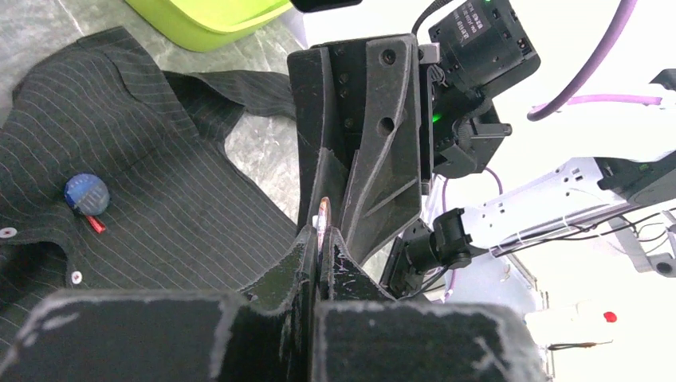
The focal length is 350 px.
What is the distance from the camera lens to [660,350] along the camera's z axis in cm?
85.9

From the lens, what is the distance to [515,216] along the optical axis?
48.2cm

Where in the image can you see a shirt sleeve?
(230,83)

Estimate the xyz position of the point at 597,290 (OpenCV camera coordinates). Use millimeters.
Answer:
(722, 271, 943)

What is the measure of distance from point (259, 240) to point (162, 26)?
33.8cm

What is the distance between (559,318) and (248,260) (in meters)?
0.74

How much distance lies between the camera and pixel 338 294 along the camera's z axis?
7.8 cm

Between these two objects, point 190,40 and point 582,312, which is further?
point 582,312

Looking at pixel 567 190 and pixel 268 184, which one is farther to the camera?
pixel 268 184

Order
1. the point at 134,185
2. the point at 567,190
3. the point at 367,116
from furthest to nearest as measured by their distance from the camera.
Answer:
the point at 567,190
the point at 134,185
the point at 367,116

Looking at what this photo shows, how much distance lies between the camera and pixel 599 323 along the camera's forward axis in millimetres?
727

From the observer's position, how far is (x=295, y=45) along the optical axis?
2.357ft

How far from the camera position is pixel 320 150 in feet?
0.58

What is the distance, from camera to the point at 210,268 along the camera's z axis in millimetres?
401

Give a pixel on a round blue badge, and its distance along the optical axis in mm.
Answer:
(86,193), 335 mm

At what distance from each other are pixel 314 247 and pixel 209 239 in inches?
13.16

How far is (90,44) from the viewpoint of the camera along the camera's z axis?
36.6 cm

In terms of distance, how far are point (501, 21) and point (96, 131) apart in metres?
0.36

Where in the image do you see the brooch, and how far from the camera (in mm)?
(321, 216), 148 mm

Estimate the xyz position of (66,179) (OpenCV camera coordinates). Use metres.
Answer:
(-0.260, -0.013, 0.328)
